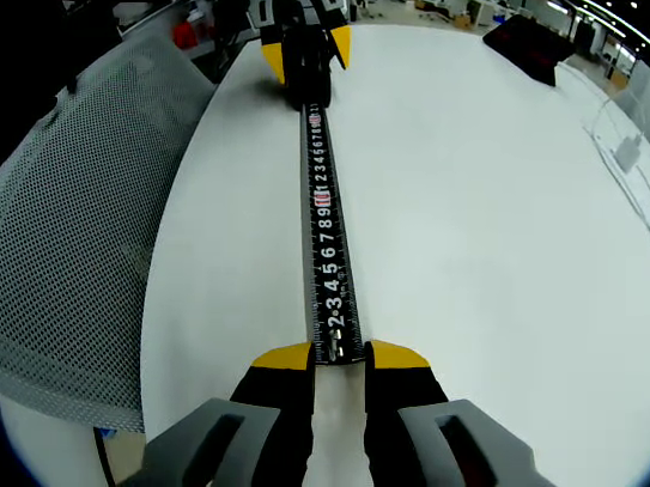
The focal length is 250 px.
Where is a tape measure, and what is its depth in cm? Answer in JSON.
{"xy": [335, 332], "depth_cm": 11.6}
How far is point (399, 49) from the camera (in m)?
0.35
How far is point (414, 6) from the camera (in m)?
2.54
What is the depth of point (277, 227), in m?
0.17
